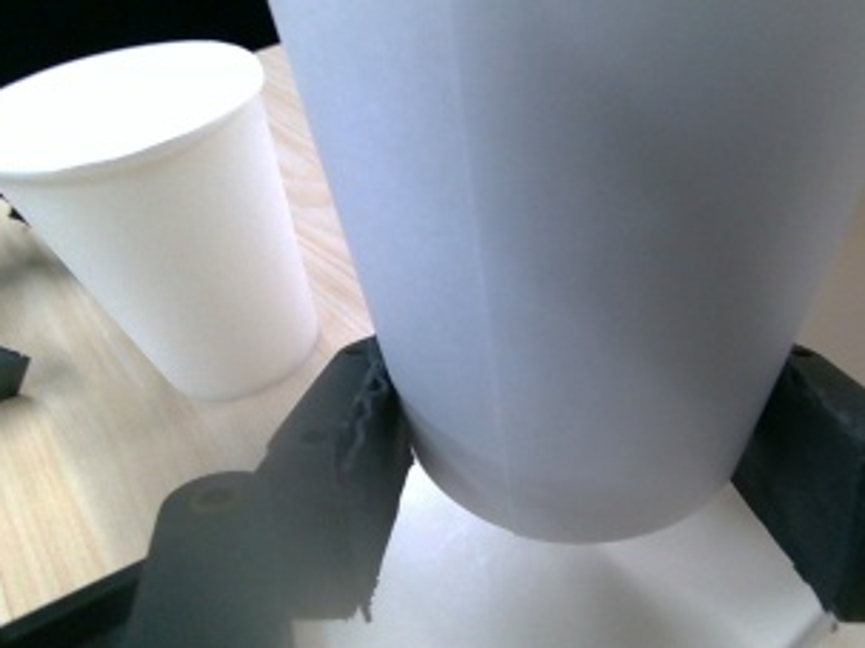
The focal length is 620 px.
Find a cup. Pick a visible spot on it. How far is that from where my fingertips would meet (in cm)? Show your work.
Where the fingertips would meet: at (564, 378), depth ≈ 11.2 cm
Cup: at (118, 144), depth ≈ 14.3 cm
Forward = object depth - fingertip depth = 14.3 - 11.2 = 3.1 cm
Right of the fingertips ≈ -10.1 cm
Down from the fingertips ≈ -5.2 cm
Total distance = √(forward² + right² + down²) = √(3.1² + (-10.1)² + (-5.2)²) = 11.8 cm
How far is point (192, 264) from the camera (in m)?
0.165
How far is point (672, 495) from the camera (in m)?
0.078
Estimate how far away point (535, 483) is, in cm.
7.3
